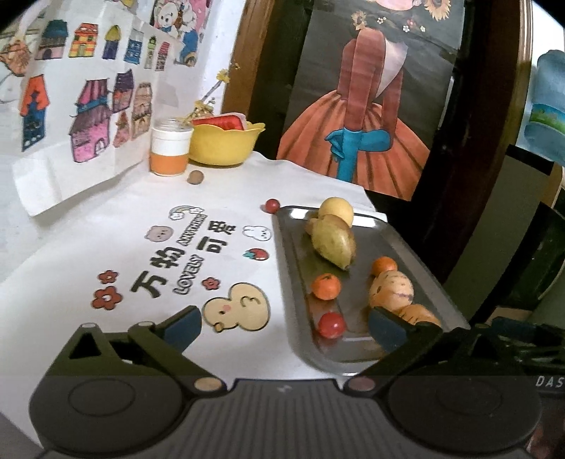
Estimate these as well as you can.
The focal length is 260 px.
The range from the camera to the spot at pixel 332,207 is 372 mm.
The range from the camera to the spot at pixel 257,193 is 487 mm.
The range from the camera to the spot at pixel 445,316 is 265 mm.
